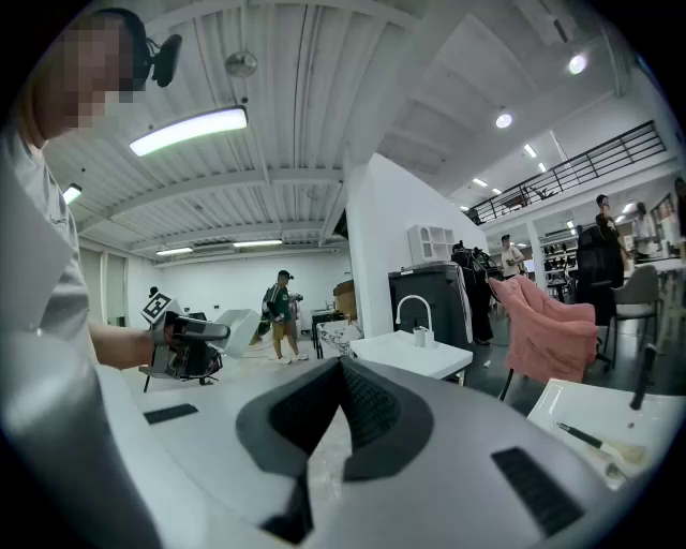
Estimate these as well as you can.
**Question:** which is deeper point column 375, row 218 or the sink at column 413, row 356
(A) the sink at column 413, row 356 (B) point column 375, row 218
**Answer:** (B) point column 375, row 218

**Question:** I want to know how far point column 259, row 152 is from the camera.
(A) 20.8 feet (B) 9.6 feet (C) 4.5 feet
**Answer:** (C) 4.5 feet

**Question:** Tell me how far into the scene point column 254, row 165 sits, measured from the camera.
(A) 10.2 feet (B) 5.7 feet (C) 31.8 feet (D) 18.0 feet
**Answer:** (B) 5.7 feet

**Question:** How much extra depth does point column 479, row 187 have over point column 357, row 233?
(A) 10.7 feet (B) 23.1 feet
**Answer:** (A) 10.7 feet

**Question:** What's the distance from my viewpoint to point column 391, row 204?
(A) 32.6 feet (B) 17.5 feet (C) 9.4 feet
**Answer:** (C) 9.4 feet

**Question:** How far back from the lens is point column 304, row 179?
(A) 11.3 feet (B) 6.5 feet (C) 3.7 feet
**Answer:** (B) 6.5 feet

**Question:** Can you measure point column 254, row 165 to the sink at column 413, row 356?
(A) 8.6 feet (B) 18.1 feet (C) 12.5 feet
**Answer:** (A) 8.6 feet

